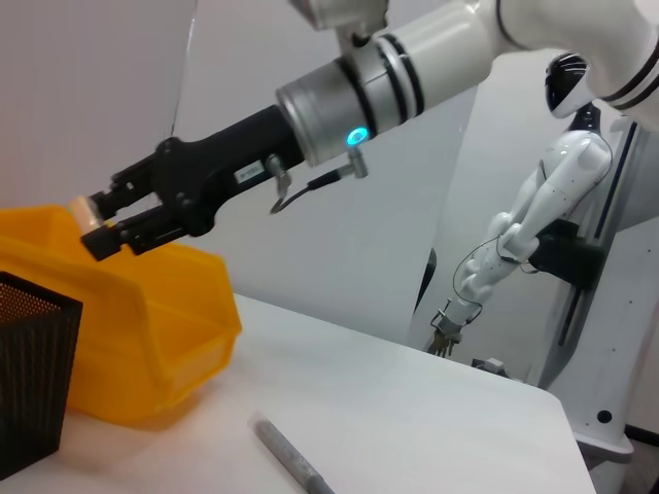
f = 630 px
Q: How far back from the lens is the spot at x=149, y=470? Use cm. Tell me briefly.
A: The depth at the spot at x=149, y=470 is 43.8 cm.
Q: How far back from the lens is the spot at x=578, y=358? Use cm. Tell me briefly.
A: The depth at the spot at x=578, y=358 is 205.2 cm.
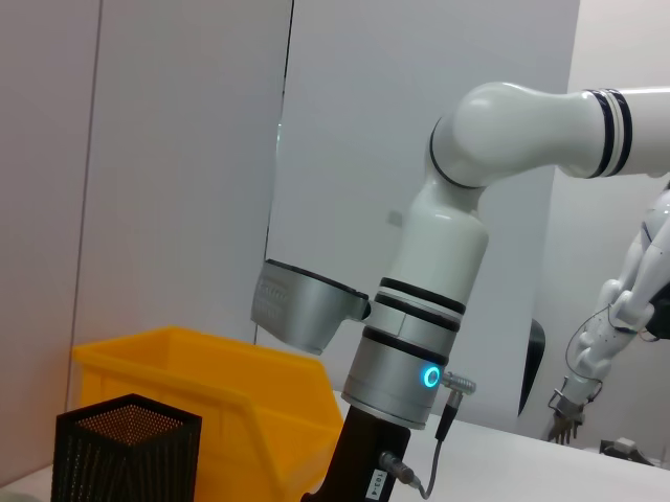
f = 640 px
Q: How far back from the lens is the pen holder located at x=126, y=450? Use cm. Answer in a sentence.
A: The depth at the pen holder located at x=126, y=450 is 40.6 cm.
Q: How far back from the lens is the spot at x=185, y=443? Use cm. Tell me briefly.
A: The depth at the spot at x=185, y=443 is 45.0 cm.
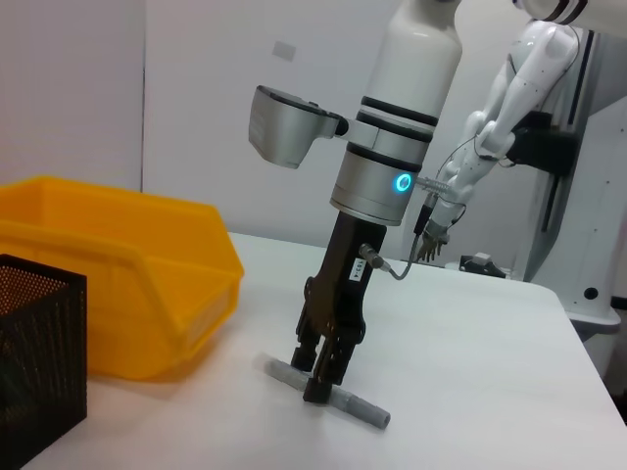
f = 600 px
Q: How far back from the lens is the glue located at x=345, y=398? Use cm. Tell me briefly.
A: The depth at the glue located at x=345, y=398 is 46.6 cm.
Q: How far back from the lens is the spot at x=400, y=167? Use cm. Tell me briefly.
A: The depth at the spot at x=400, y=167 is 41.2 cm.
